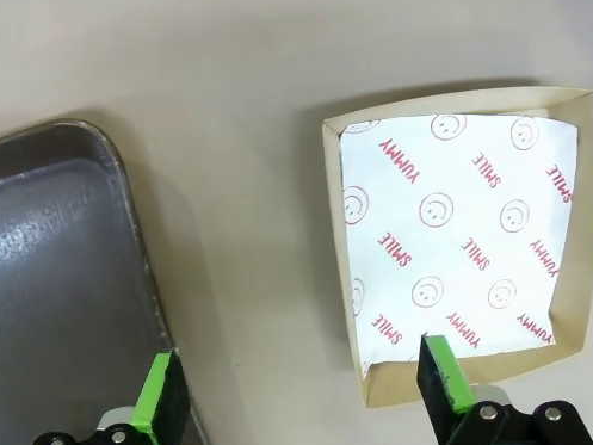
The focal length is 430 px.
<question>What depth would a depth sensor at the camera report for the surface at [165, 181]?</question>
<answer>0.206 m</answer>
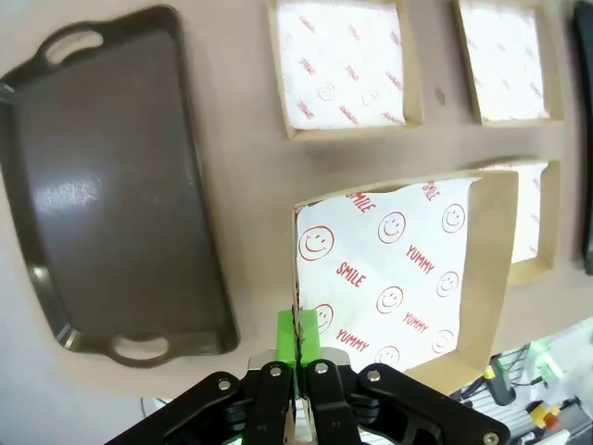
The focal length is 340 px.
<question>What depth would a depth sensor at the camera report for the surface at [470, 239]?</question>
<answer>0.176 m</answer>
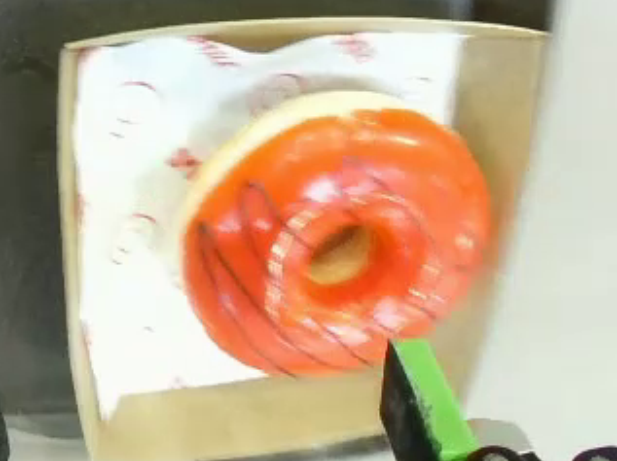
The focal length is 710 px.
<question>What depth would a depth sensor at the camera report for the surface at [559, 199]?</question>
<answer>0.269 m</answer>
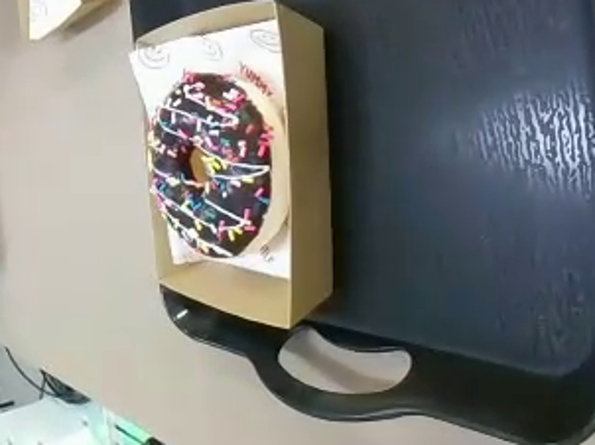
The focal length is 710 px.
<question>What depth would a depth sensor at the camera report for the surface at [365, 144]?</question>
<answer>0.317 m</answer>
